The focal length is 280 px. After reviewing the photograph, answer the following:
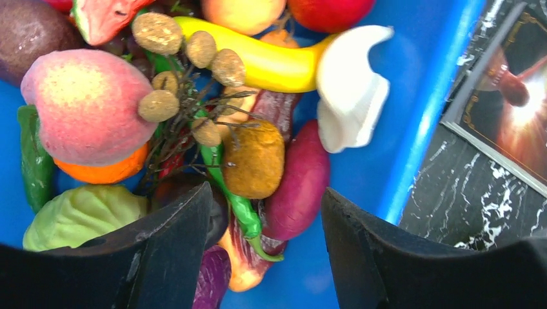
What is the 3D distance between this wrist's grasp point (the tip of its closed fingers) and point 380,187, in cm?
8.4

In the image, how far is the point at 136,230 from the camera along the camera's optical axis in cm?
8.6

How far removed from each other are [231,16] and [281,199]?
0.143 metres

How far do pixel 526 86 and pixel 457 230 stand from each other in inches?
7.25

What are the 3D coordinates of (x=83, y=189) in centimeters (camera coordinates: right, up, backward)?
(-14.3, -2.5, -21.4)

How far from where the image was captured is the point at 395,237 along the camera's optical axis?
0.079 metres

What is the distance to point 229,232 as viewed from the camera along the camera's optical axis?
0.266m

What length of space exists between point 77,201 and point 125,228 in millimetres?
150

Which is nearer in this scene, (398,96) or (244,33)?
(398,96)

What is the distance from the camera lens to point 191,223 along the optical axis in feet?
0.378

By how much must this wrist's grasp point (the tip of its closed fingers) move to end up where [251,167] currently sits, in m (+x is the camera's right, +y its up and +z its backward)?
(-0.010, 0.011, -0.056)

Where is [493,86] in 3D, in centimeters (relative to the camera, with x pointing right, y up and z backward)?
(24.3, 7.6, -29.7)

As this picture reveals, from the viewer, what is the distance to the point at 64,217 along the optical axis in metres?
0.195

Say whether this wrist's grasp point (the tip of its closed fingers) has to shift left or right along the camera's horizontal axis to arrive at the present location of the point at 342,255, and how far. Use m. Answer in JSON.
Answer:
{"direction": "right", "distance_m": 0.030}

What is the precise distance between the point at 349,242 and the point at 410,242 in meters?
0.024

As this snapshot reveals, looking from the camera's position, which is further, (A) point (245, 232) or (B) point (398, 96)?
(A) point (245, 232)

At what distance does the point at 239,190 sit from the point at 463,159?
279mm

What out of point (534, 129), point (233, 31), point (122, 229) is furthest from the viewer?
point (534, 129)

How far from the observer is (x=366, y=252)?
8.0 centimetres

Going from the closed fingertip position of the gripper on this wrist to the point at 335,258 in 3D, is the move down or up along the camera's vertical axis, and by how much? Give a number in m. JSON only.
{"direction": "down", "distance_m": 0.023}

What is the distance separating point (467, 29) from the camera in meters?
0.159

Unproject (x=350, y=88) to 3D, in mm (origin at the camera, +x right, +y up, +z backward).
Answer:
(59, 49, -199)

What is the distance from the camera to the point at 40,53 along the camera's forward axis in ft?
0.531

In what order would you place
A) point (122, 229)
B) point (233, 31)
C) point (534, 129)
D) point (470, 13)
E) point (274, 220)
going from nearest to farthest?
point (122, 229)
point (470, 13)
point (233, 31)
point (274, 220)
point (534, 129)

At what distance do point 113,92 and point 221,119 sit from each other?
0.087 meters

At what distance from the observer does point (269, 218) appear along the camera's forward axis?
23.7 cm

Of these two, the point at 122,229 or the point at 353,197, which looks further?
the point at 353,197
